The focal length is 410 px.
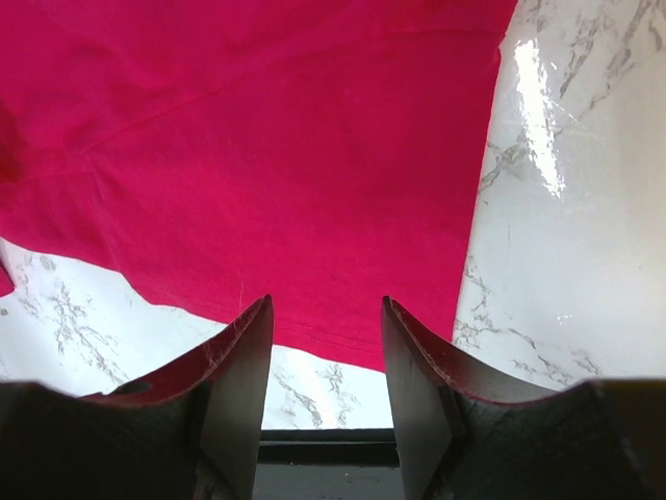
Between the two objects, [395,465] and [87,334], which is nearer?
[395,465]

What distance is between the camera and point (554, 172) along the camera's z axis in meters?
0.16

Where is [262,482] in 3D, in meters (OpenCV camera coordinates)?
(-0.057, 0.193, 0.336)

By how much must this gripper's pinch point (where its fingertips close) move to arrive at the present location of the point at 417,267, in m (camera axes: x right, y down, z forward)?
(0.044, -0.013, 0.051)

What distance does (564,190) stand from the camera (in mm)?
164

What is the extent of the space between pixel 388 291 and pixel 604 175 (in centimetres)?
10.6

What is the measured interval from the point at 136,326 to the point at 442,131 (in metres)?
0.24

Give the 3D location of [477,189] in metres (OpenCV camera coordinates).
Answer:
(0.063, -0.026, 0.174)

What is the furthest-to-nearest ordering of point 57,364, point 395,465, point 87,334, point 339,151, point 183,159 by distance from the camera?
point 57,364, point 87,334, point 395,465, point 183,159, point 339,151

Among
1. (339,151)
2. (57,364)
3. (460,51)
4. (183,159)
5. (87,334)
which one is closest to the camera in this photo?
(460,51)

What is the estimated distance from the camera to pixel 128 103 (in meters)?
0.20

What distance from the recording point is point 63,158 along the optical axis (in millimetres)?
226

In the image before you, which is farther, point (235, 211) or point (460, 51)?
point (235, 211)

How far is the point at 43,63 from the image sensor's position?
0.20 m

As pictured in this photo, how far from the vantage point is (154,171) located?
0.686 feet

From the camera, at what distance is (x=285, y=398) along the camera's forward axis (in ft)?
0.92

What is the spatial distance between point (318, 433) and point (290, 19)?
257 mm

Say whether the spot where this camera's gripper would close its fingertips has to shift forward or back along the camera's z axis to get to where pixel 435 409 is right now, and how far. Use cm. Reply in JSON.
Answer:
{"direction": "back", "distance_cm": 7.6}

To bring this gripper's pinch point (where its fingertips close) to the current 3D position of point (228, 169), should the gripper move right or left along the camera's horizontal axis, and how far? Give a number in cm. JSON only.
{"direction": "left", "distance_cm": 4.8}

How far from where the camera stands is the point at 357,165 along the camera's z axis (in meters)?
0.18

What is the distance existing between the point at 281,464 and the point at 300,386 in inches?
3.70

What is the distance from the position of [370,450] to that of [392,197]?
19.1cm

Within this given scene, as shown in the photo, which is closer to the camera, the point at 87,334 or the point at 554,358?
the point at 554,358

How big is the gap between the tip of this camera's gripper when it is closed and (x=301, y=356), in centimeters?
11.6

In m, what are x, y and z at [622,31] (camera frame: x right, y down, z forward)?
(0.098, -0.074, 0.135)

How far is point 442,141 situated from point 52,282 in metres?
0.28

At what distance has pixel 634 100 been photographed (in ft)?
0.47
